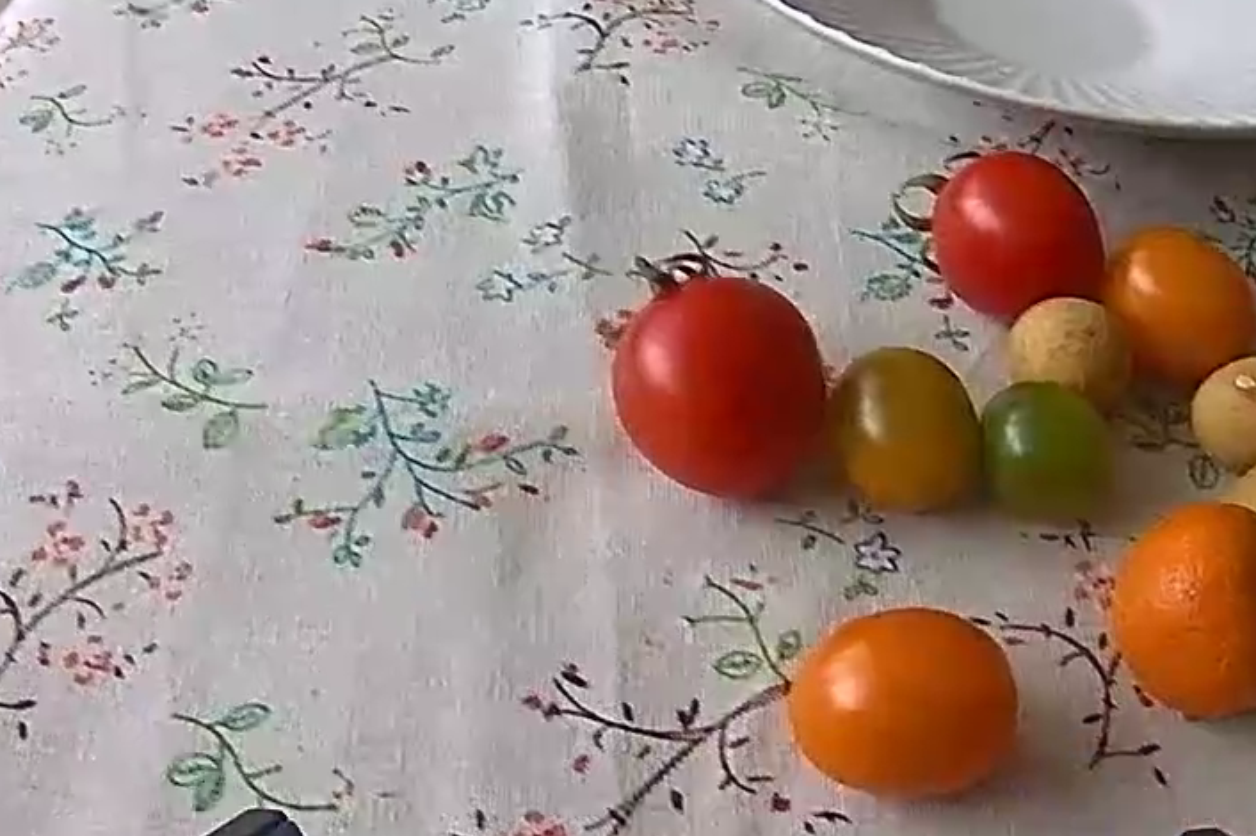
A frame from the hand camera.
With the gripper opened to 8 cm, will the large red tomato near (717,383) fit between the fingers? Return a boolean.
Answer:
true
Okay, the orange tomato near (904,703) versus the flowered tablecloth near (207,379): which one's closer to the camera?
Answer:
the orange tomato
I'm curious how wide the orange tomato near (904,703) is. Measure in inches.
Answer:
1.4 in
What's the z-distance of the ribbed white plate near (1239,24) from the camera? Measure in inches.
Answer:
13.2 in
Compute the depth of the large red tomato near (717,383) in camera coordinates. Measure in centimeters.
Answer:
22.6 cm
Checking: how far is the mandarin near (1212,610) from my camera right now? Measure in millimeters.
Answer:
203 mm
